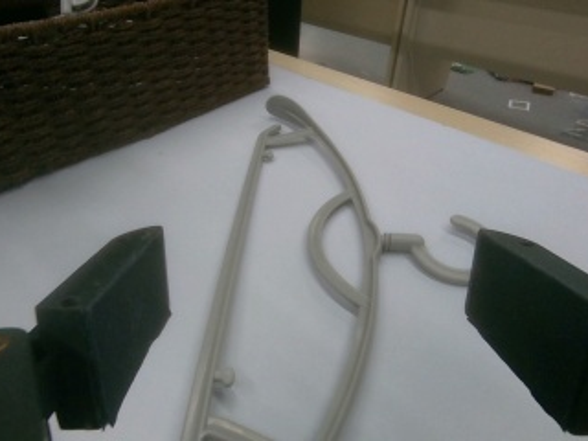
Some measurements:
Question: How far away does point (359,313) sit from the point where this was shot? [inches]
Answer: 9.5

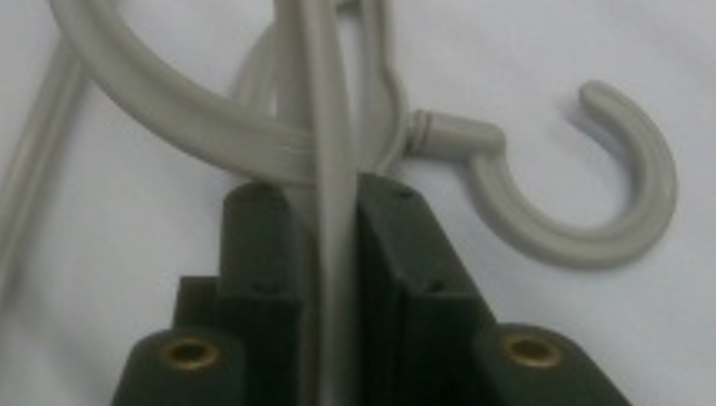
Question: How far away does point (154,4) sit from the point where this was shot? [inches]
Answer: 9.0

